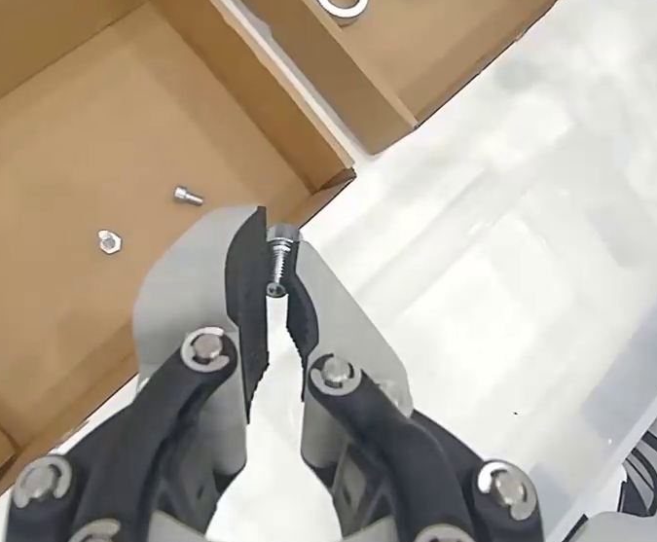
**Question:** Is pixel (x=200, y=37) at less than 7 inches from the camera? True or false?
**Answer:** False.

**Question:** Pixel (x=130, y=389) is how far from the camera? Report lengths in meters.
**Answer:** It's roughly 0.317 meters from the lens.

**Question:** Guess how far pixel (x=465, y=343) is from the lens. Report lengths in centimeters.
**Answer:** It's 41.5 centimeters away.

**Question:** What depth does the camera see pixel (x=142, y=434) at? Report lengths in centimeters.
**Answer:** Pixel (x=142, y=434) sits about 7.6 centimeters away.

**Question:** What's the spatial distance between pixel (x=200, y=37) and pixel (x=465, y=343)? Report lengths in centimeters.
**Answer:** Close to 32.9 centimeters.

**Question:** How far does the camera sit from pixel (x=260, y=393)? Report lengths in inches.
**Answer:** I'd estimate 13.8 inches.

